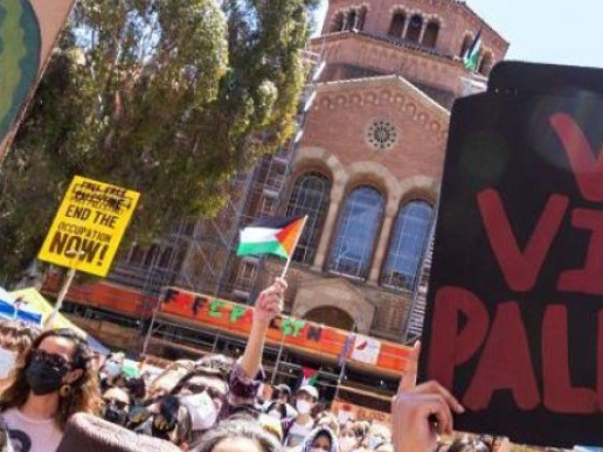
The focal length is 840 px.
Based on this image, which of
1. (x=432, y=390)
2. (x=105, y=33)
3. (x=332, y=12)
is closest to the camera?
(x=432, y=390)

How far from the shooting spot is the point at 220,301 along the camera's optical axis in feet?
97.5

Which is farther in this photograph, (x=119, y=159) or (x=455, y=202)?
(x=119, y=159)

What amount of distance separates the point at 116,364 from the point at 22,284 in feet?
24.2

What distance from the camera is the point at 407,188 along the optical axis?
110 feet

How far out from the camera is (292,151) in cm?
3423

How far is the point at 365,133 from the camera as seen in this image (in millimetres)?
34099

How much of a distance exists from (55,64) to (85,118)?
1321mm

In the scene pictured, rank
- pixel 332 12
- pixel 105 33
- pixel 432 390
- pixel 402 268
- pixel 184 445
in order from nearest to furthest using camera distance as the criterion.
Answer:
pixel 432 390
pixel 184 445
pixel 105 33
pixel 402 268
pixel 332 12

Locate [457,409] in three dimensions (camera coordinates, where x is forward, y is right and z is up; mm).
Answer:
(1865, 350, -412)

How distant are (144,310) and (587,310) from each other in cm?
2969

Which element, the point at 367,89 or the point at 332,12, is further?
the point at 332,12

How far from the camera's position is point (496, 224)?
198cm

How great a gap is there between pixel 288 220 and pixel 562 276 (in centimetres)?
1275

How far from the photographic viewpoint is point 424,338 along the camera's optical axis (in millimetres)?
1958

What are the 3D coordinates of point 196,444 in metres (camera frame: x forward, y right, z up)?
(2.97, -0.37, -0.78)

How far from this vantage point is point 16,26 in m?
1.53

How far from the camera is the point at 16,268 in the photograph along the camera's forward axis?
1965cm

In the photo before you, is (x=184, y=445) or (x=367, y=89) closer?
(x=184, y=445)

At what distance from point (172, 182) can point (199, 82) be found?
2603 millimetres

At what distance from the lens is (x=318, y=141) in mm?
34197

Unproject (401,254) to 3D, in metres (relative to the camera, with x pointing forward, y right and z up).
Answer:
(33.45, 3.99, -1.13)

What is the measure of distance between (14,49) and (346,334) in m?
27.8
